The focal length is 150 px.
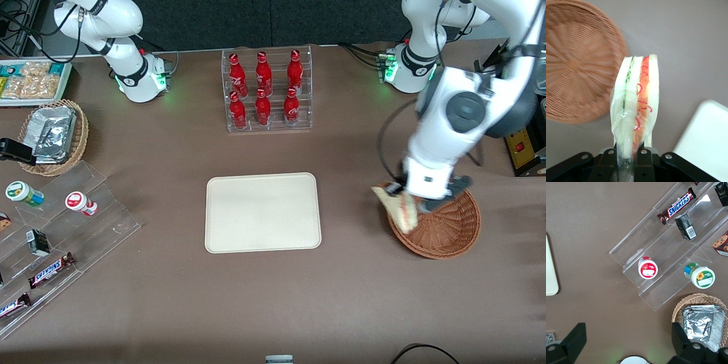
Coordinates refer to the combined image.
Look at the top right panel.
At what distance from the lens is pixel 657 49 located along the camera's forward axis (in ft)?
1.289

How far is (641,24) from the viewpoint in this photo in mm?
386

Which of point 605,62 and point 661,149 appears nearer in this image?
point 605,62

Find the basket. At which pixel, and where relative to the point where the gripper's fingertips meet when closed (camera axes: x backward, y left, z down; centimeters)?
(566, 60), offset (-23.3, 18.1, -13.4)

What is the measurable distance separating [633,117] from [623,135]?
0.018 metres

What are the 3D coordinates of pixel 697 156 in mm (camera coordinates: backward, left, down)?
(-425, -181, 195)

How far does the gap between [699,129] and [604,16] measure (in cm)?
38.5

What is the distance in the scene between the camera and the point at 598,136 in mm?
431

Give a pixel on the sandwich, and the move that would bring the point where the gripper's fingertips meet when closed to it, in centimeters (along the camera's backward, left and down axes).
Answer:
(635, 106), offset (2.8, -0.4, -4.1)

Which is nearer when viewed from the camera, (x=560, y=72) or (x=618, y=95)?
(x=618, y=95)

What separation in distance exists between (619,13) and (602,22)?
2.72 inches

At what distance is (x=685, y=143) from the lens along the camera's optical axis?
42.2cm

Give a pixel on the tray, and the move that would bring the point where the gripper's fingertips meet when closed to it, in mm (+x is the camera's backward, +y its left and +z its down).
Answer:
[725,144], offset (-254, -266, 102)

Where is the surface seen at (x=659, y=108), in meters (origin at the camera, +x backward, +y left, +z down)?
(-0.414, -0.065, 0.050)

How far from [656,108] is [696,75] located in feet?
0.993

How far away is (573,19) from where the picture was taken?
0.373 meters

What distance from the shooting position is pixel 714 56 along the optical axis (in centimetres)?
38.9

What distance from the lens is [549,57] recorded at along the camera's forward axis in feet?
1.302

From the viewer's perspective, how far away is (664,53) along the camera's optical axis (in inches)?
15.50
